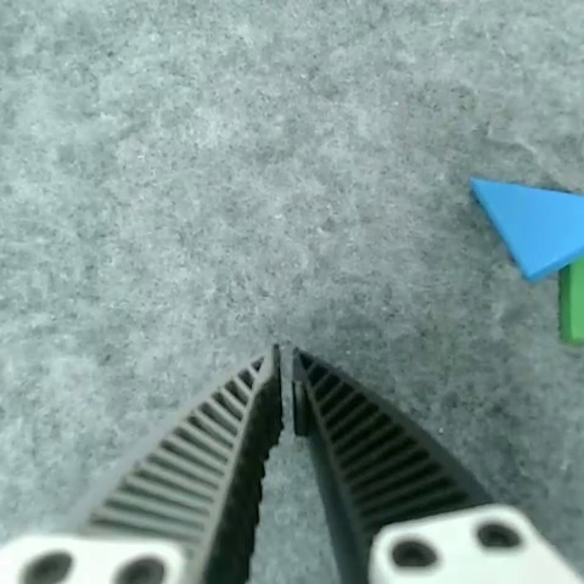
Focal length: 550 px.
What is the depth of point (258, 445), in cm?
10.5
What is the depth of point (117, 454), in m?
0.14
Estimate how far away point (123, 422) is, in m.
0.14
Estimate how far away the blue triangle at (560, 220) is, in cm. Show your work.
Real size: about 2.0 cm
Edge pixels: (552, 271), (565, 192)
Size in pixels = sqrt((565 - 552)^2 + (271 - 192)^2) = 80 px
Distance from the camera = focal length * real size / size in pixels = 550 * 2.0 / 80 = 13.8 cm
